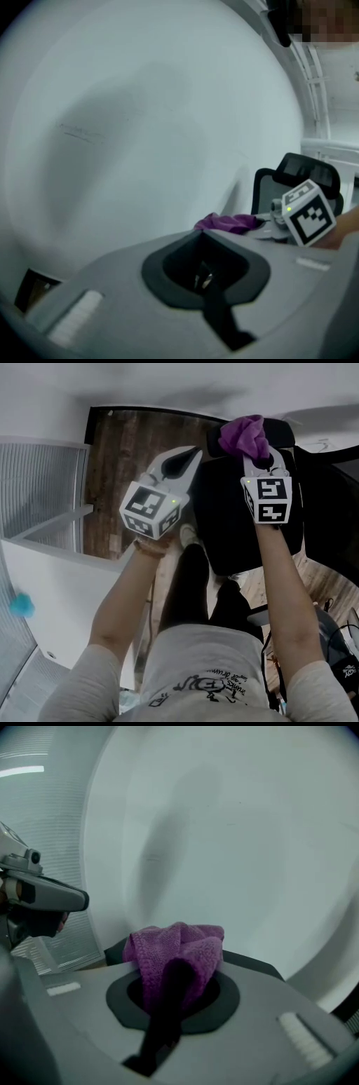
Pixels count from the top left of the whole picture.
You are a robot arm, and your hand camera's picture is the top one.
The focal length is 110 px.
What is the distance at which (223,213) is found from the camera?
2.168 ft

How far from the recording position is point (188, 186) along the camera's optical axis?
52.4 cm

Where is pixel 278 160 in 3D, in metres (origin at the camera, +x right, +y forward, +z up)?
(1.184, 0.930, 0.233)

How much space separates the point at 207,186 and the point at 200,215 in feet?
0.57

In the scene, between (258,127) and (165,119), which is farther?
(258,127)

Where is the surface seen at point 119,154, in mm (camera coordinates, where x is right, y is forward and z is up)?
(-231, 380, 97)

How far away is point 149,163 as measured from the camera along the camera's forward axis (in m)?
0.43

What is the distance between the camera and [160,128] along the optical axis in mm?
426

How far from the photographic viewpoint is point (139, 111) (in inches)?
14.82

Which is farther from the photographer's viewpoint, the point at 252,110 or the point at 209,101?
the point at 252,110

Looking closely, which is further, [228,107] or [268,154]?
[268,154]

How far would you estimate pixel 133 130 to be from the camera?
1.260ft

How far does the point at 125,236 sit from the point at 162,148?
0.43 m

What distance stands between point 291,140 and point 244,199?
1481mm

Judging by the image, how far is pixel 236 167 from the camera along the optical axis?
63.9 cm

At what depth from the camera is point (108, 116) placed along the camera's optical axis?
333 mm

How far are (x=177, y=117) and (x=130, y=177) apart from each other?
0.33 metres
